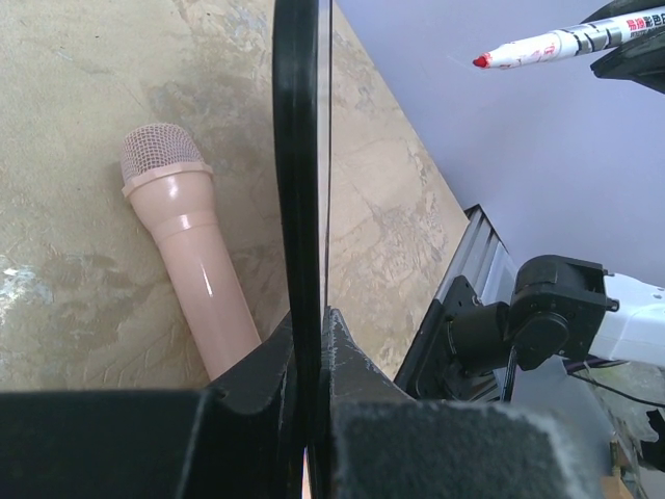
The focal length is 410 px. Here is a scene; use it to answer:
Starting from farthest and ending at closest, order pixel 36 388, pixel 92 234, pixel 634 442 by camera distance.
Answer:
pixel 634 442 > pixel 92 234 > pixel 36 388

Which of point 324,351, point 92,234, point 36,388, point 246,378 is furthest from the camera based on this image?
point 92,234

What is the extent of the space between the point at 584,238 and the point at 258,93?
0.521 metres

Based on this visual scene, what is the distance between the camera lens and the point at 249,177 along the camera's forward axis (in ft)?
1.038

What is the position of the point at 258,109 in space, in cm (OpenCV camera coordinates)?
(-7.1, -12.5, 35.3)

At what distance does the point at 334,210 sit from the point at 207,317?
19.1 cm

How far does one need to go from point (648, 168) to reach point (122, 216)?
24.19 inches

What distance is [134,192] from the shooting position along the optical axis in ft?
0.699

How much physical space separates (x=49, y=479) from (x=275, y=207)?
0.300 m

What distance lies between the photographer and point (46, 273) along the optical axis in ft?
0.634

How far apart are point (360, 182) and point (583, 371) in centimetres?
54.1

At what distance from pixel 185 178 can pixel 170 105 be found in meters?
0.102

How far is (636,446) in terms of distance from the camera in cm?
72.9

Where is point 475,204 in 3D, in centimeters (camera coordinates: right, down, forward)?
(22.1, -7.9, 65.5)

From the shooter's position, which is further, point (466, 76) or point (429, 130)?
point (429, 130)

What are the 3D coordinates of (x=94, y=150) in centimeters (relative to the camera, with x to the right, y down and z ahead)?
(-14.2, -5.9, 23.3)

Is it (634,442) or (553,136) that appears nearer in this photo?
(553,136)

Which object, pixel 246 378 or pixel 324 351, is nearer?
pixel 246 378

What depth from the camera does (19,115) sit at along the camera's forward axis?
0.210 m

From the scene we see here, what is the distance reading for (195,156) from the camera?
22.6cm

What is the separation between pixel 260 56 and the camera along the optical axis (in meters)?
0.384

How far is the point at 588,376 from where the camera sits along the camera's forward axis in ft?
2.239

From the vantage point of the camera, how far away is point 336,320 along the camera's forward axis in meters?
0.129
